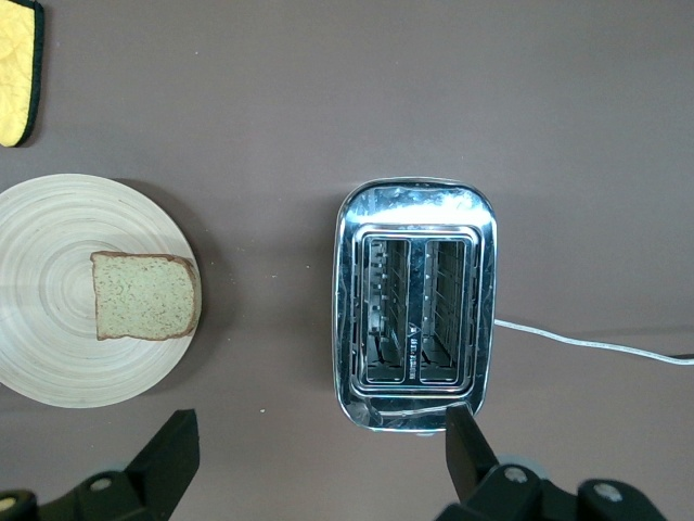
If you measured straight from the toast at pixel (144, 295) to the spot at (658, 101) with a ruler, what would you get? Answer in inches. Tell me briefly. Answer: Just about 28.3 inches.
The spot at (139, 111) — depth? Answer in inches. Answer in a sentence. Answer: I'd say 21.5 inches.
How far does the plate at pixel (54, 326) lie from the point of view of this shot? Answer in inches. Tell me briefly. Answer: 22.3 inches or so.
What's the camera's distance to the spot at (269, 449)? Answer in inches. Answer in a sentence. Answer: The depth is 23.9 inches.
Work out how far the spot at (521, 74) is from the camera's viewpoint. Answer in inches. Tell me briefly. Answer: About 21.4 inches.
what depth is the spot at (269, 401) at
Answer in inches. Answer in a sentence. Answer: The spot at (269, 401) sits about 23.5 inches away.
